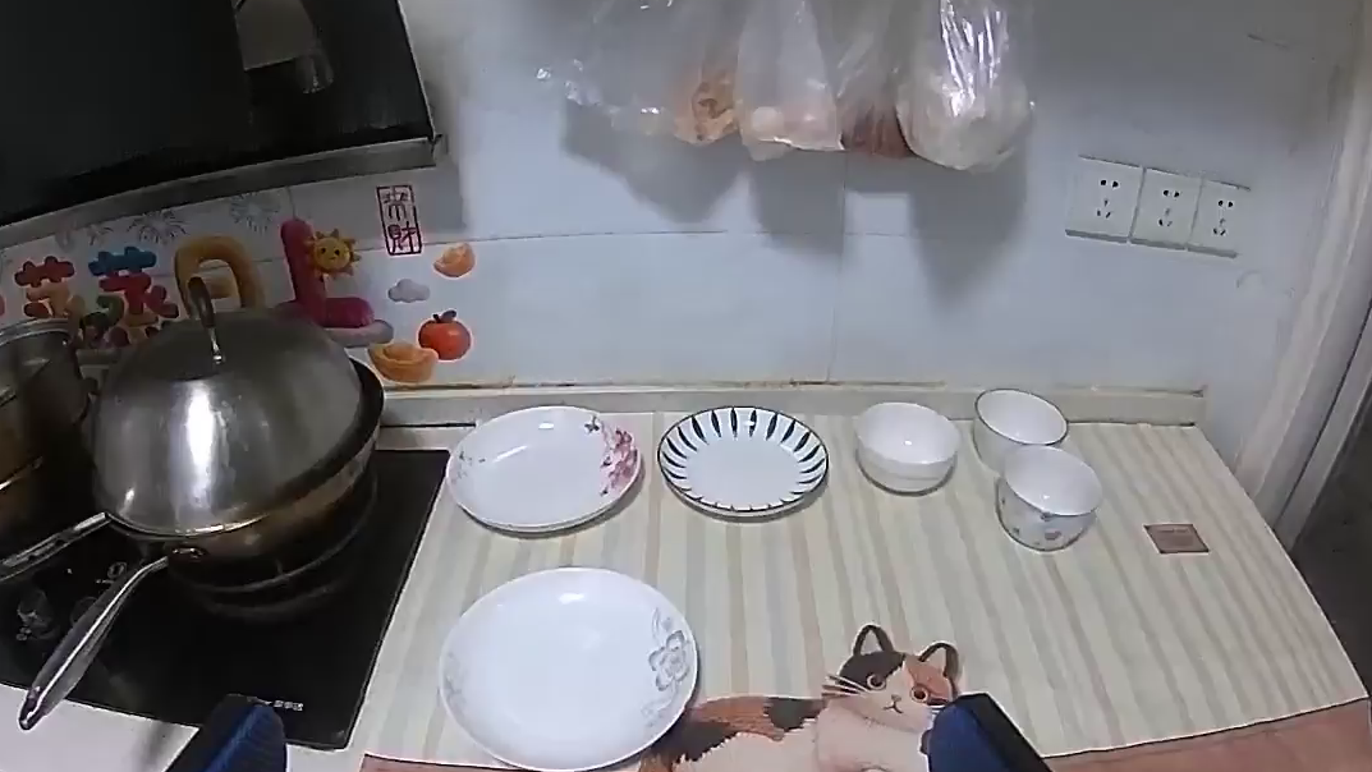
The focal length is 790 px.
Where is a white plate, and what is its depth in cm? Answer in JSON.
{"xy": [568, 666], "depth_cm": 62.9}
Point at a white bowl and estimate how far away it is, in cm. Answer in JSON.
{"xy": [908, 447], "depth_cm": 77.1}
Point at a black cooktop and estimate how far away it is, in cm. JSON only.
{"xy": [169, 661], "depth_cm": 63.6}
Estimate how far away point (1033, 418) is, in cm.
76.1
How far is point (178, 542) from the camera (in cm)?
57.2
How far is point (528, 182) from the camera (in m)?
0.74
